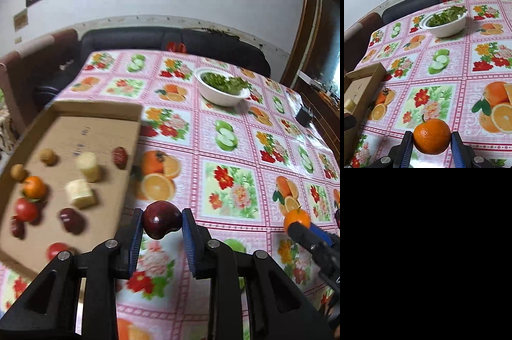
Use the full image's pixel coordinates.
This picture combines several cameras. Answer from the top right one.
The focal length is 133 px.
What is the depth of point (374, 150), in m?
0.21
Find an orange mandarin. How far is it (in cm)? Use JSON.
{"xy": [431, 139], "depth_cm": 11.0}
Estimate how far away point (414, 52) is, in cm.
36.3
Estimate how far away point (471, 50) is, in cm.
27.0
